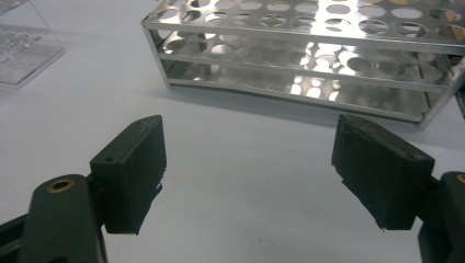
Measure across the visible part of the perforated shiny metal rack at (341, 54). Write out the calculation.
Physical span ≈ 23.0 cm
Edge pixels: (158, 63), (449, 63)
Span in pixels = 449 − 158 = 291 px
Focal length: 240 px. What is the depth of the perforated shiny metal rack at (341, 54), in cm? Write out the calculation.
Distance from the camera = focal length × physical span ÷ span in pixels = 240 × 23.0 ÷ 291 = 19.0 cm
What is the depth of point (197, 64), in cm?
24.7
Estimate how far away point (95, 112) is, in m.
0.243
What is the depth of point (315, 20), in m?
0.177
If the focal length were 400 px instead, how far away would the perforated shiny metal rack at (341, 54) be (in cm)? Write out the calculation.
Distance from the camera = focal length × physical span ÷ span in pixels = 400 × 23.0 ÷ 291 = 31.6 cm
